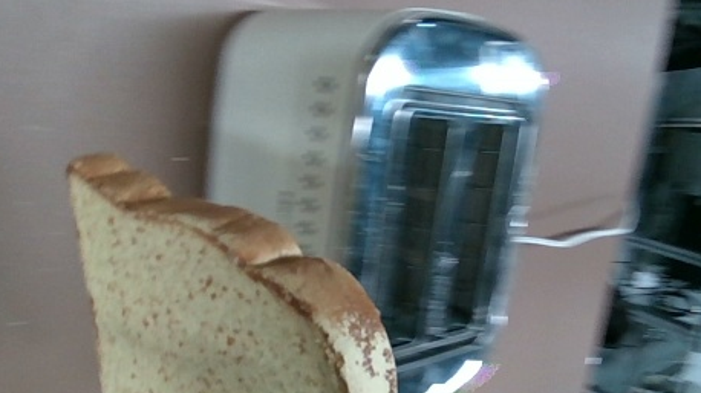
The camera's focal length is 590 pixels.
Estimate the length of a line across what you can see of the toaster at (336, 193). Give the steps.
Physical size ≈ 22.8 cm
Edges: (209, 173), (526, 225)
Apparent size = √((526 − 209)² + (225 − 173)²) = 321 px
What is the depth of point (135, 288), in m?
0.19
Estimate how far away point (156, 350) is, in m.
0.19
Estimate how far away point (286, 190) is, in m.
0.35
